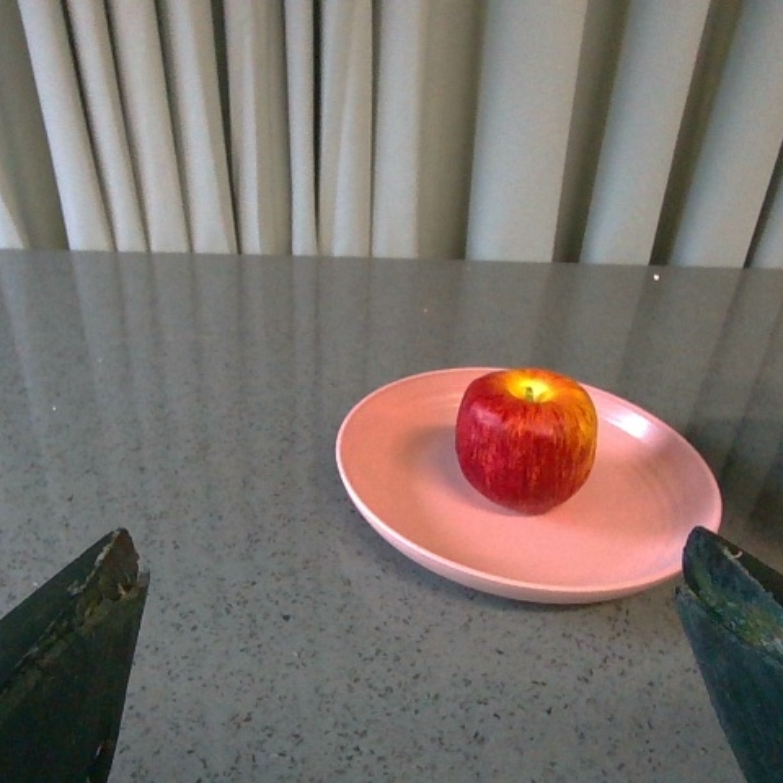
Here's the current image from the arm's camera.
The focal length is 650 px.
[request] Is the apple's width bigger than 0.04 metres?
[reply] yes
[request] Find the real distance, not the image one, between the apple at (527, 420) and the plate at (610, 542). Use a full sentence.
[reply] The distance from the apple at (527, 420) to the plate at (610, 542) is 0.077 metres.
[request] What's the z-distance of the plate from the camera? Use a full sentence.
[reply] The plate appears at a camera distance of 0.317 metres.
